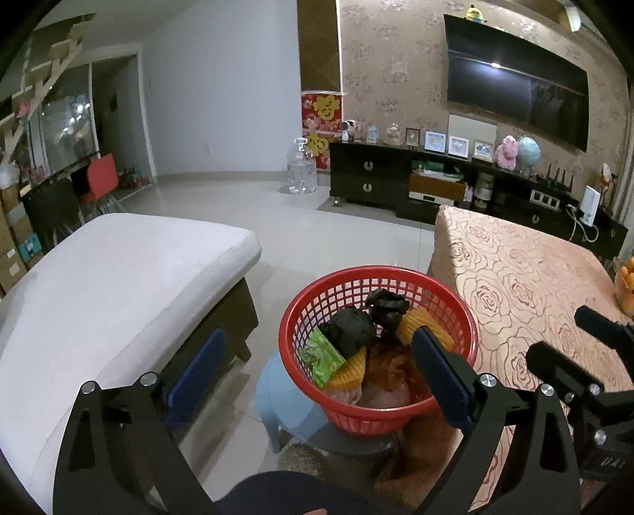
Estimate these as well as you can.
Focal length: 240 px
the point at [434, 70] / the point at [269, 202] distance (centimetres) ... 158
the point at [285, 92] observed depth (centimetres) ... 165
the point at [244, 210] → the point at [440, 395] length (centimetres) ... 172
the point at [386, 100] distance from lens (centimetres) ... 143
the point at [434, 70] camera range (centimetres) ... 115
